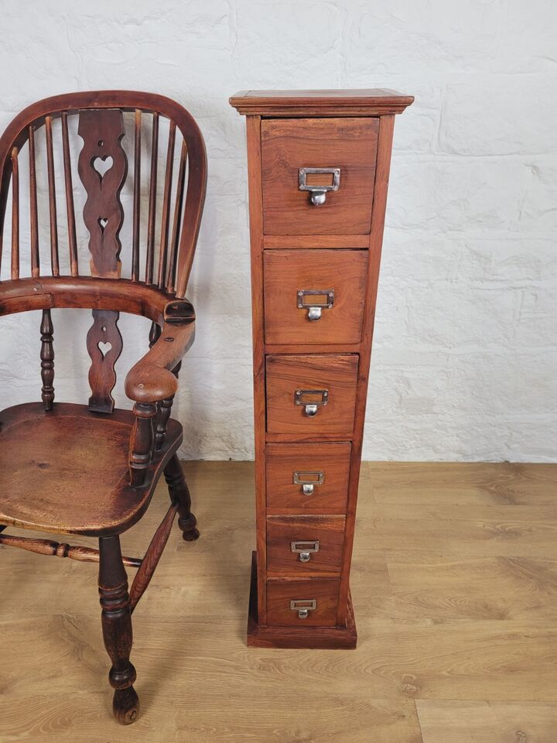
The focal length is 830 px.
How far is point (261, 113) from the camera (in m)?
1.210
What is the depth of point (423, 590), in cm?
170.2
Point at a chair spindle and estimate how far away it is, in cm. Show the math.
Position in the image: (136, 201)
Opposite edges: (134, 280), (138, 108)
Span in the image = √((138 - 134)² + (280 - 108)²) = 172 px
Actual span ≈ 33.8 cm
Depth = focal length × actual span / span in the image = 830 × 33.8 / 172 = 163.1 cm
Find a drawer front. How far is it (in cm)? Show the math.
Position in the image: (319, 154)
Opposite edges: (283, 233), (353, 118)
Span in the image = √((353 - 283)² + (233 - 118)²) = 135 px
Actual span ≈ 20.2 cm
Depth = focal length × actual span / span in the image = 830 × 20.2 / 135 = 124.2 cm
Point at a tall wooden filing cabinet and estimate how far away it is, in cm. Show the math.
Position in the image: (312, 345)
Opposite edges: (300, 647), (323, 94)
Span in the image = √((323 - 300)² + (647 - 94)²) = 553 px
Actual span ≈ 89.9 cm
Depth = focal length × actual span / span in the image = 830 × 89.9 / 553 = 134.9 cm
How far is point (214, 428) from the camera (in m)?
2.087
